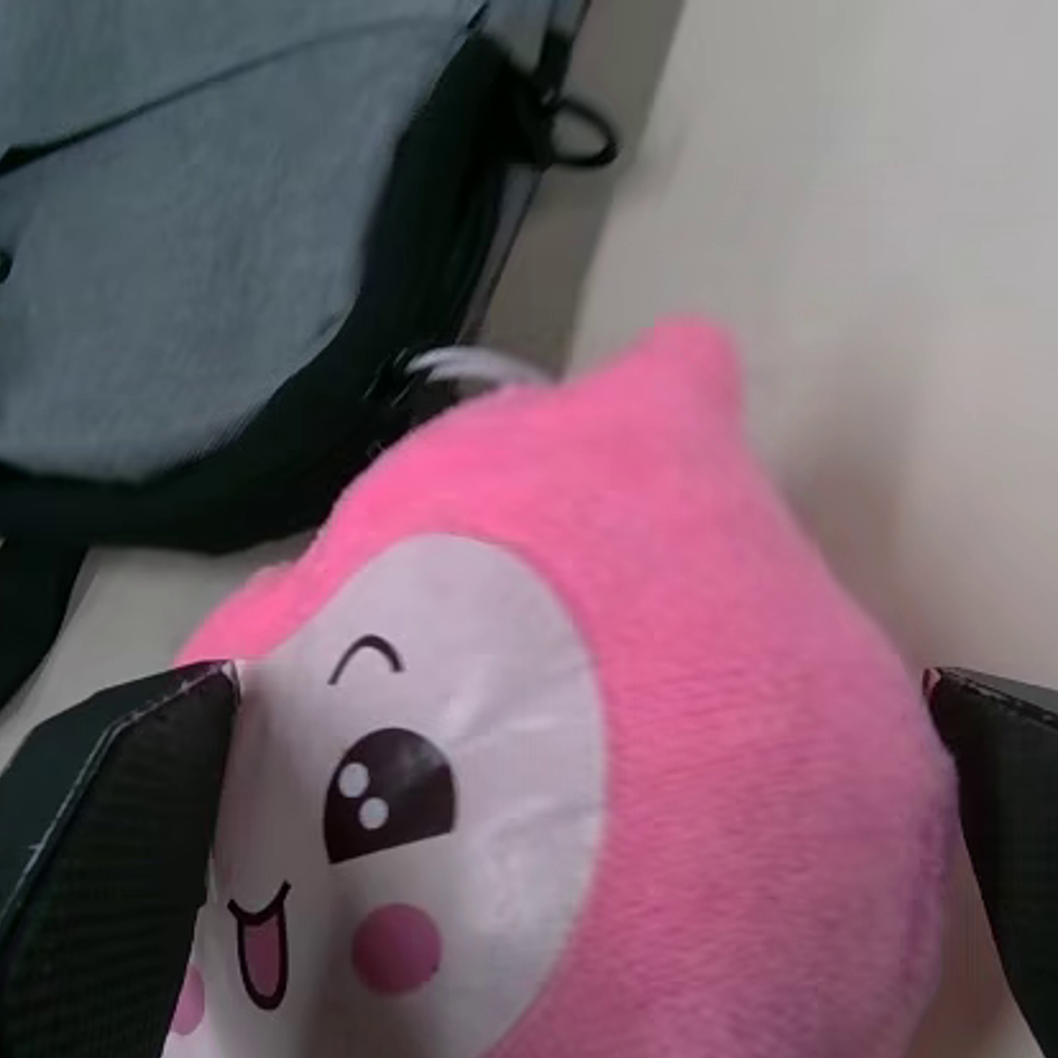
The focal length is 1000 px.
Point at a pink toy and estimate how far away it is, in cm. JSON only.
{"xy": [553, 842], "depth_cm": 8.1}
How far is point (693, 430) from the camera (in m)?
0.10
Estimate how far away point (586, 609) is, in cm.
8.6
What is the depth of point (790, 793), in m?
0.08
